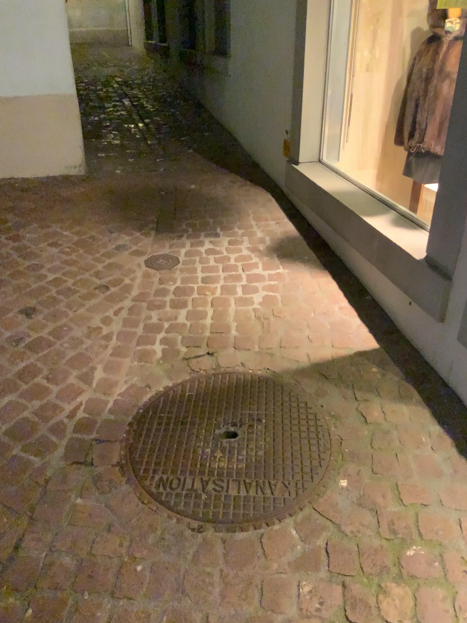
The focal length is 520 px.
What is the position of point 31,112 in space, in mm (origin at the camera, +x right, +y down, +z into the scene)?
(-1412, -1354, 3635)

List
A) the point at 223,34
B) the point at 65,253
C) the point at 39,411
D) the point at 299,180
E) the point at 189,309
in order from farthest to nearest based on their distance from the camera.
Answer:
1. the point at 223,34
2. the point at 299,180
3. the point at 65,253
4. the point at 189,309
5. the point at 39,411

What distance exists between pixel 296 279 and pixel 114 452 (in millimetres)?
1341

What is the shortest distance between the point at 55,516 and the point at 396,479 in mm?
1029

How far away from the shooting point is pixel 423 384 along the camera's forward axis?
1958 millimetres

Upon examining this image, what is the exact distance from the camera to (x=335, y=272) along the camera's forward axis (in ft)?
8.94

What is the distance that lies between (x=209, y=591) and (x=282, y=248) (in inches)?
78.7

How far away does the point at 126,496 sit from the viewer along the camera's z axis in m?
1.57

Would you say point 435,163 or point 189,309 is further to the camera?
point 435,163

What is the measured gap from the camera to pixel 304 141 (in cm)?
326

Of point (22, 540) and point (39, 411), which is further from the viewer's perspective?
point (39, 411)

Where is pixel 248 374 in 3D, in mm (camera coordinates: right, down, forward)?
(62, 279, 2062)

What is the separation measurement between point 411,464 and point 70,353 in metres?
1.38

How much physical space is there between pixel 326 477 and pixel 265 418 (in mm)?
321

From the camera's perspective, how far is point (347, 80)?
127 inches

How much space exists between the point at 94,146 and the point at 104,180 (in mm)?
920

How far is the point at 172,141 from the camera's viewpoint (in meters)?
4.87

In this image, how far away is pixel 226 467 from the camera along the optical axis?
1.66 meters

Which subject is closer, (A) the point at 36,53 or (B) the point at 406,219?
(B) the point at 406,219

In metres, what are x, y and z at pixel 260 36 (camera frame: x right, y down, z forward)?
(0.21, -2.02, 3.89)

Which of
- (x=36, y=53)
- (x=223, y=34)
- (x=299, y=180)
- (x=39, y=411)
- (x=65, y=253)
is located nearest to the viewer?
(x=39, y=411)

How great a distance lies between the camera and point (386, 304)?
93.0 inches

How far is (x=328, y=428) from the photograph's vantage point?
5.91ft
